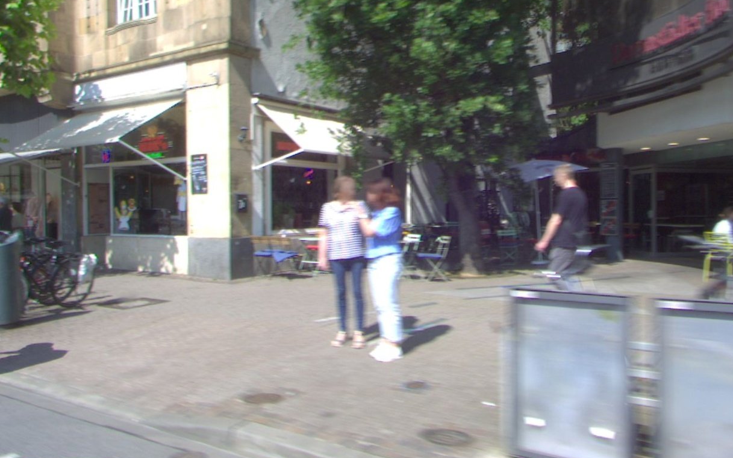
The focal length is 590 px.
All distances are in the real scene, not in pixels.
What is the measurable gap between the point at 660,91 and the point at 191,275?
30.6 ft

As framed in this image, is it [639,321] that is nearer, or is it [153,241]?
[639,321]

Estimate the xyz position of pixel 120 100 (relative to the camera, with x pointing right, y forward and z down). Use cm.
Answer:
(-530, 1340, -270)

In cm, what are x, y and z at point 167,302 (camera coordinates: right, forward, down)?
(-291, 910, 103)

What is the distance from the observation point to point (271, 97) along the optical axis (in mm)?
12175

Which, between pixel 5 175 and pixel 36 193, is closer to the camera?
pixel 36 193

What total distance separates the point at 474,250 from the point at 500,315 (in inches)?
176

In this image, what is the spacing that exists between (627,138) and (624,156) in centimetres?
320

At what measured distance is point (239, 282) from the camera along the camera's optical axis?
1087cm

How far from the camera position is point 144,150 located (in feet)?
44.8

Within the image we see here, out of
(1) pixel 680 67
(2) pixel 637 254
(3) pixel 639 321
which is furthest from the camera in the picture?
(2) pixel 637 254

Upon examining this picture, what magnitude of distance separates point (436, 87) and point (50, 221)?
11.2 metres

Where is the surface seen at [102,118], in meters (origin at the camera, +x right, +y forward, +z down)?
(-5.67, 13.40, -2.32)

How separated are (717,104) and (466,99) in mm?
4266

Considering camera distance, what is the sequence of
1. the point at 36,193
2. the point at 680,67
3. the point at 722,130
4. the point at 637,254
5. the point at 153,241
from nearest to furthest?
the point at 680,67 → the point at 722,130 → the point at 153,241 → the point at 637,254 → the point at 36,193

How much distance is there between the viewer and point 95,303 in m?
9.31

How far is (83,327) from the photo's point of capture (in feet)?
25.3

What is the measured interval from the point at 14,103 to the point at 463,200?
12.2 meters

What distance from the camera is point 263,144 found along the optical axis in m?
12.1

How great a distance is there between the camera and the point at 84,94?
14268 millimetres

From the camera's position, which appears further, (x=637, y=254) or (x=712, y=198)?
(x=712, y=198)

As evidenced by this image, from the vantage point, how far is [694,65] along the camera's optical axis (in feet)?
29.5

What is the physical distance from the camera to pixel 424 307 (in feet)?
26.1
